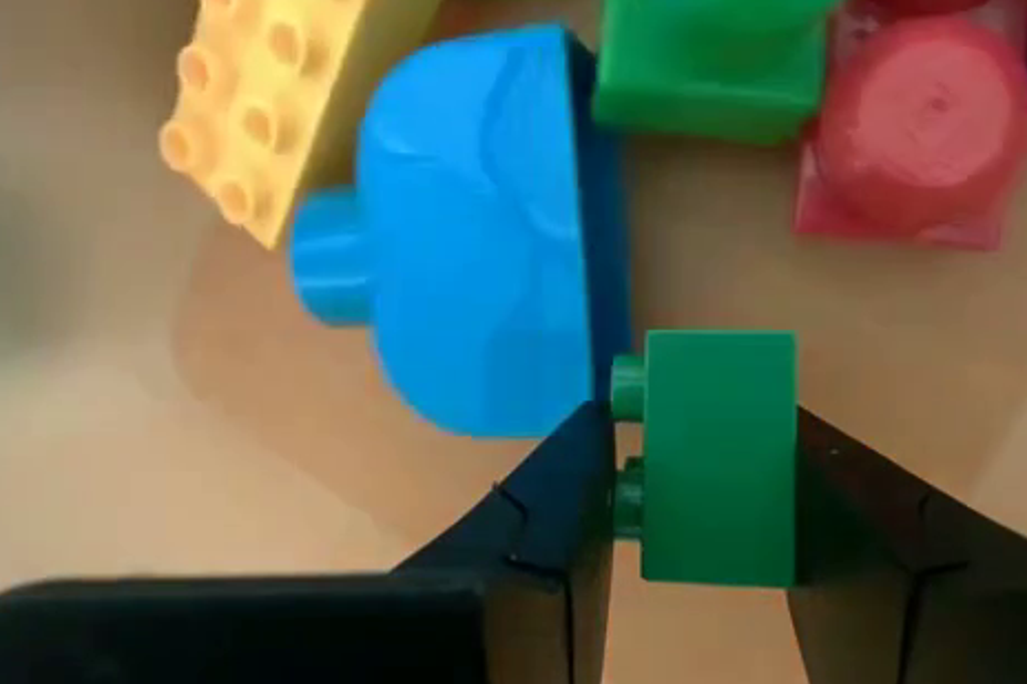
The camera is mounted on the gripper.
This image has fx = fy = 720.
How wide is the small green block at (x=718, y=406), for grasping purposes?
1.9 cm

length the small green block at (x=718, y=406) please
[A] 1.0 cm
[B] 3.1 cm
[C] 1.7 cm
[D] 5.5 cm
B

